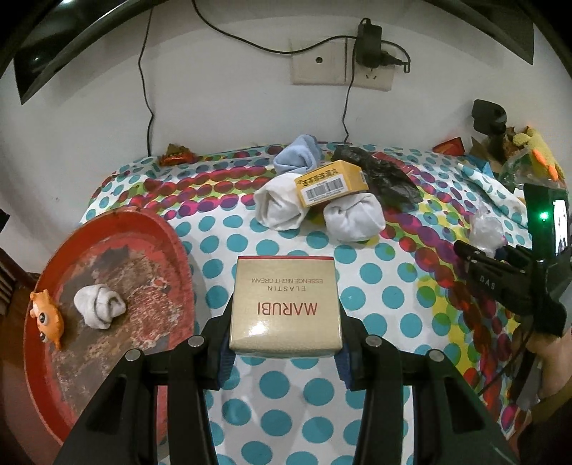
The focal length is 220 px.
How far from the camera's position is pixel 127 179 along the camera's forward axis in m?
0.309

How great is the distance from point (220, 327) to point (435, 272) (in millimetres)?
223

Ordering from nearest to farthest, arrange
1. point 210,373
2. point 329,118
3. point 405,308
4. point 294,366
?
1. point 210,373
2. point 294,366
3. point 405,308
4. point 329,118

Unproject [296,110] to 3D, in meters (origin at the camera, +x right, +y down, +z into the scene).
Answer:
(0.020, -0.220, 0.320)

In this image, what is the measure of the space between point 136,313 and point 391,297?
261mm

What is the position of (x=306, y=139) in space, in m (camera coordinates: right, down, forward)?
(0.028, -0.138, 0.270)

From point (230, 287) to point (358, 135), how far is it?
339mm

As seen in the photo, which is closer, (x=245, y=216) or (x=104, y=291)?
(x=104, y=291)

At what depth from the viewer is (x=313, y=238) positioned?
23.7 cm

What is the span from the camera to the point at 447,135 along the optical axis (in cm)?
32.8

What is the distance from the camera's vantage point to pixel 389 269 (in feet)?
0.682

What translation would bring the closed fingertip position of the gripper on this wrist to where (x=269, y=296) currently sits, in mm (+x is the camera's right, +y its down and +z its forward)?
(-6, -14, -47)

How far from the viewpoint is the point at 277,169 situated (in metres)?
0.266

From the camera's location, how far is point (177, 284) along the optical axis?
0.208 metres

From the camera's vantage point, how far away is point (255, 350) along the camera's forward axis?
0.074 metres

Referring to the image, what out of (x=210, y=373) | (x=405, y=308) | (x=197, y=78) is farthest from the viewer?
(x=197, y=78)

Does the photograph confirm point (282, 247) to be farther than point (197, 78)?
No

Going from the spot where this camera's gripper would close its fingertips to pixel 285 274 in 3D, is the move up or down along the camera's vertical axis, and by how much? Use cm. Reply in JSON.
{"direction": "up", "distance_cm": 2.2}

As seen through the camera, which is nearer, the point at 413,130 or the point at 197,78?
the point at 197,78

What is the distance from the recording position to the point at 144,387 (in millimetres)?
51

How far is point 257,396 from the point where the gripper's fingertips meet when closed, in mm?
90

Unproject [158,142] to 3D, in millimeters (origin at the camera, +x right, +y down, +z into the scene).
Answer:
(-244, -194, 342)

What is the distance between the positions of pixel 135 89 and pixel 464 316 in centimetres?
57.1

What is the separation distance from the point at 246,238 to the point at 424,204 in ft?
0.805

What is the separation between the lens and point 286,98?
0.302 m

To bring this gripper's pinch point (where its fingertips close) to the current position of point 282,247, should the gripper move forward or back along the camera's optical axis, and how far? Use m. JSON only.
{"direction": "forward", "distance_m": 0.102}

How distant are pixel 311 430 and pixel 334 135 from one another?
41.7 centimetres
